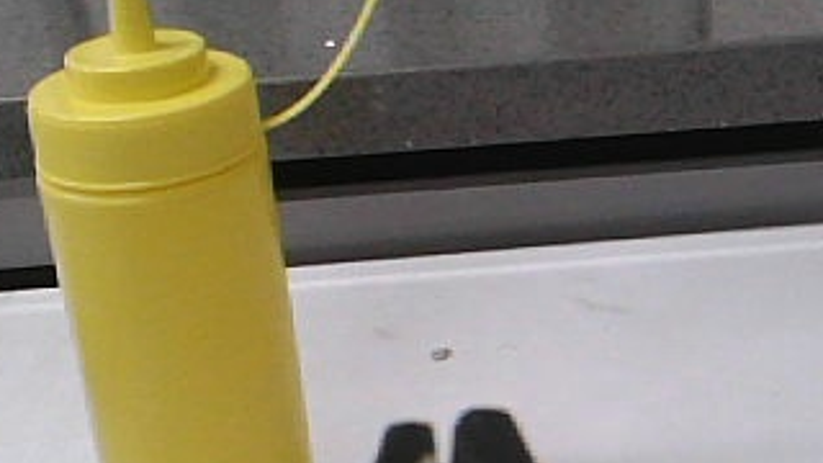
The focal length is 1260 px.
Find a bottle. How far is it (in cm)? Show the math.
Pixel: (150, 142)
Edges: (64, 299), (281, 256)
Size in the image = sqrt((281 - 64)^2 + (299 - 256)^2) = 221 px
True size: about 6.0 cm
Depth = focal length * true size / size in the image = 1260 * 6.0 / 221 = 34.2 cm
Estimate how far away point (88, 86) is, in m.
0.330
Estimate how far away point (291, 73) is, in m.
0.579
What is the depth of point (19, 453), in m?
0.479
